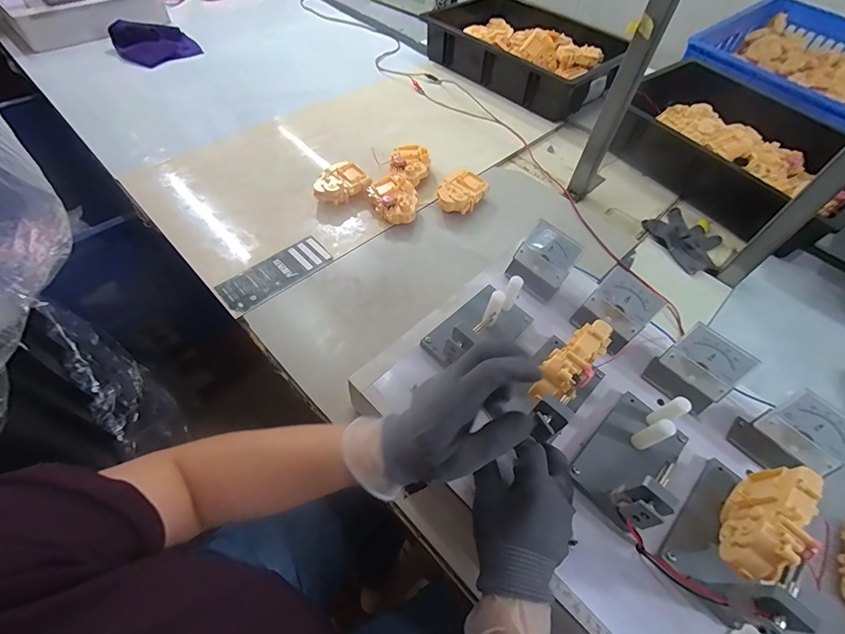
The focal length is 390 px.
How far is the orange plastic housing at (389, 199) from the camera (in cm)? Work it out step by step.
Edge pixels: (392, 174), (393, 225)
True size ≈ 8.4 cm
Size in the image = √((393 - 392)² + (225 - 174)²) = 51 px
Depth = focal length · true size / size in the image = 390 · 8.4 / 51 = 64.2 cm
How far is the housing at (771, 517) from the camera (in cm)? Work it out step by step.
Edge pixels: (771, 468), (771, 583)
True size ≈ 9.1 cm
Size in the image = 583 - 468 = 115 px
Depth = focal length · true size / size in the image = 390 · 9.1 / 115 = 30.9 cm
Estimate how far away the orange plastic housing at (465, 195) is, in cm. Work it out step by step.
Edge pixels: (436, 191), (487, 191)
True size ≈ 8.8 cm
Size in the image = 487 - 436 = 51 px
Depth = focal length · true size / size in the image = 390 · 8.8 / 51 = 67.3 cm
